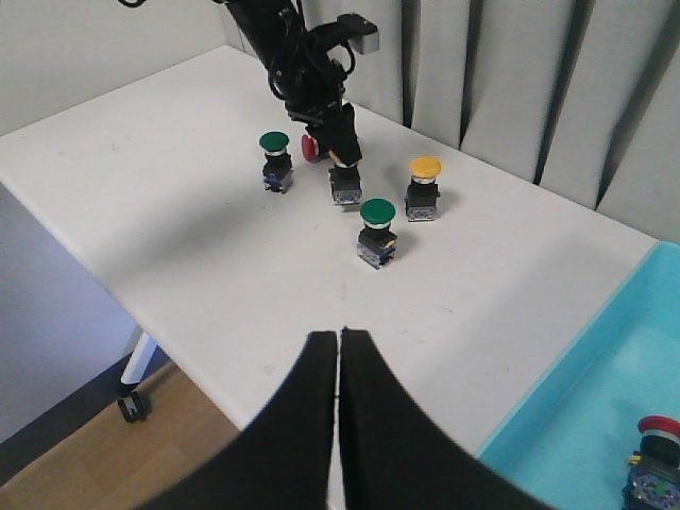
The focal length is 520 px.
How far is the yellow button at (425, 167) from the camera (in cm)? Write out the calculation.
Real size ≈ 3.6 cm
Endpoints: (409, 167), (440, 167)
Size in pixels = 440 - 409 = 31 px
Distance = focal length × real size / size in pixels = 520 × 3.6 / 31 = 60.4 cm
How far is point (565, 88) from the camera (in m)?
0.611
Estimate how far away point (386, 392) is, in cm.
8.6
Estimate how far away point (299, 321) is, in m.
0.561
